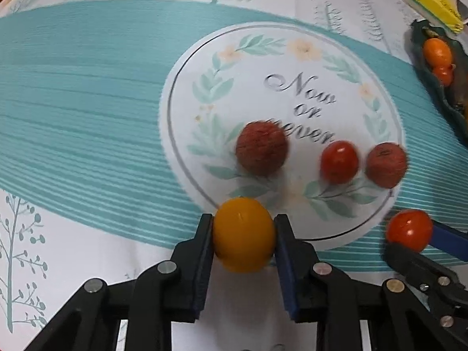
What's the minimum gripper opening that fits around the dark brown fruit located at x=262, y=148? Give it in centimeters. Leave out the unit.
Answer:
2.9
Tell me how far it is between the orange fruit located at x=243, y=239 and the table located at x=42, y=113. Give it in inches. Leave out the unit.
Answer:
7.1
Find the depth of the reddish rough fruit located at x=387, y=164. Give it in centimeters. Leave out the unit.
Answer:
14.1
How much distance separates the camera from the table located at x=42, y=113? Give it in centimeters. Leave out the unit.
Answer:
14.6
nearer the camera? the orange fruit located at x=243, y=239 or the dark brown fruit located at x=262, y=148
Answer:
orange fruit
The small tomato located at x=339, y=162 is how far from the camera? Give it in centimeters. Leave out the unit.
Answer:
13.9
